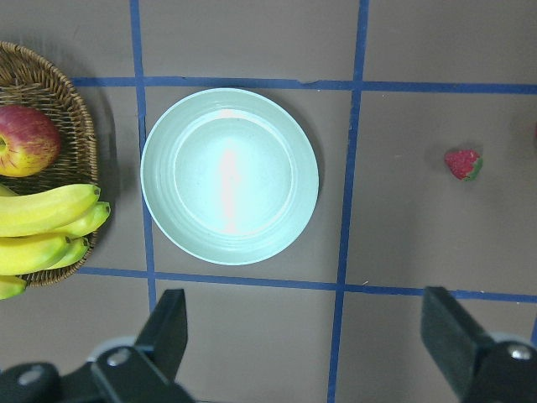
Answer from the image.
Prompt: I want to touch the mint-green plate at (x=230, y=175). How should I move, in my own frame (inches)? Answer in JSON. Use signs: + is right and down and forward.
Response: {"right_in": -2.7, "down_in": -0.3, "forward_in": 11.6}

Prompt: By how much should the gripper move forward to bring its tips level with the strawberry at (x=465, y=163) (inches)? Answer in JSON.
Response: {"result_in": 10.1}

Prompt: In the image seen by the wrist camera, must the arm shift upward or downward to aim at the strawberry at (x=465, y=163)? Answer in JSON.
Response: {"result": "up"}

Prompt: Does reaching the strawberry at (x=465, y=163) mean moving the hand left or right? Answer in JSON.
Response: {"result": "right"}

